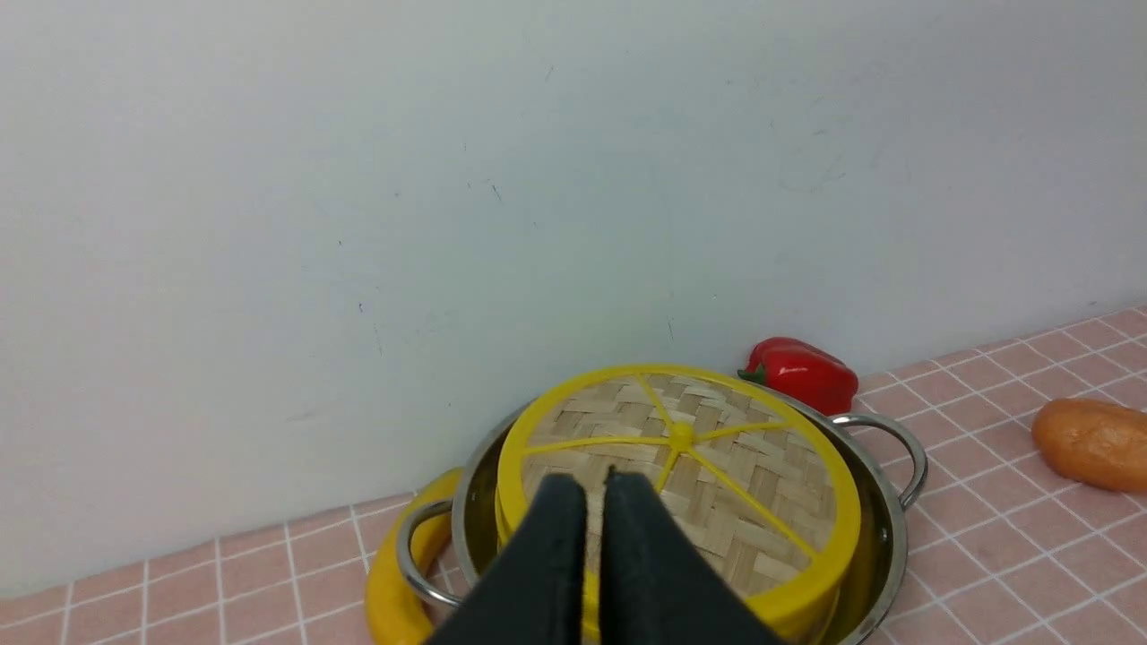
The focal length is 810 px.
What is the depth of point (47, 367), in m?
0.46
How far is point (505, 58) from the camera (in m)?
0.47
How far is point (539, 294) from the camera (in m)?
0.56
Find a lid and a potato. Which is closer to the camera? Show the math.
Lid: pixel (742, 467), depth: about 47.8 cm
Potato: pixel (1089, 433), depth: about 59.8 cm
Depths: 47.8 < 59.8
Closer: lid
